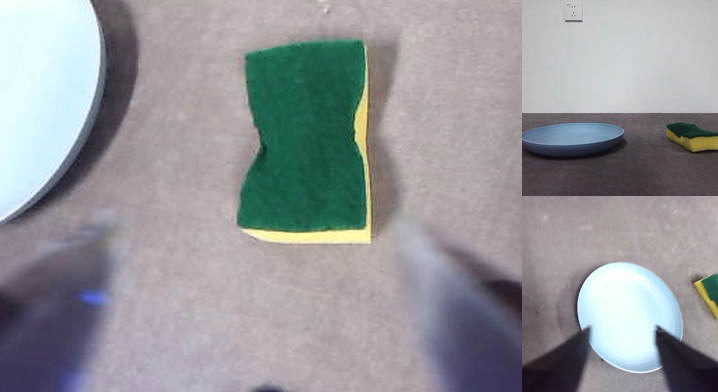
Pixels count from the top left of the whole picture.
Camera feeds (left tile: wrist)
the cloth at (307,137) lateral offset from jaws ... Right by 1.0 inches
the cloth at (307,137) depth estimate ... 12.2 inches
